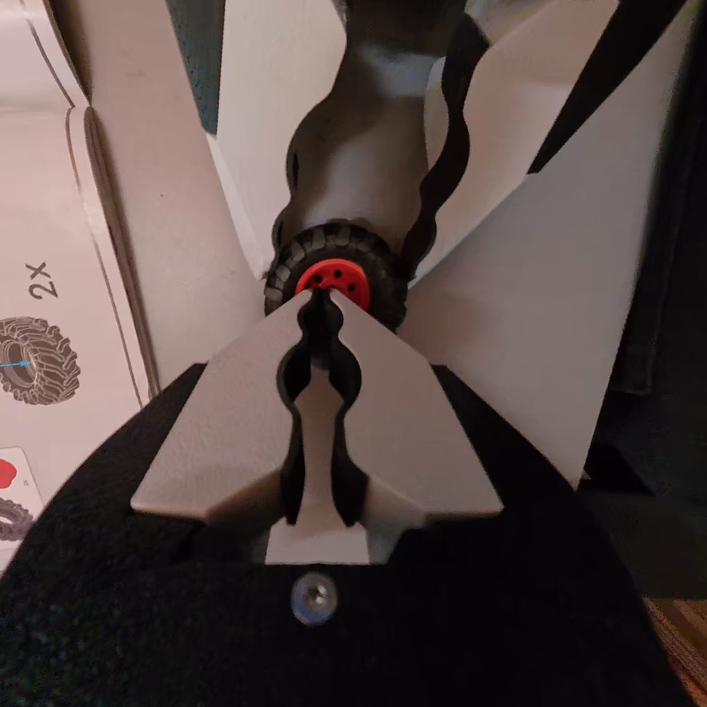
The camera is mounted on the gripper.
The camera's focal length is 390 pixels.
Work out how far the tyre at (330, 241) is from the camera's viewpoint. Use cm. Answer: About 14 cm.
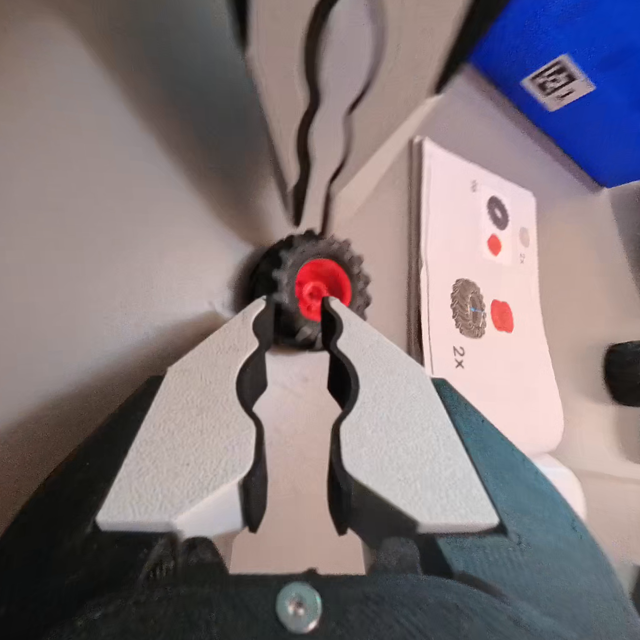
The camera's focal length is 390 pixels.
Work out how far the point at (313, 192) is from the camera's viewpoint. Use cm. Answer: About 21 cm.
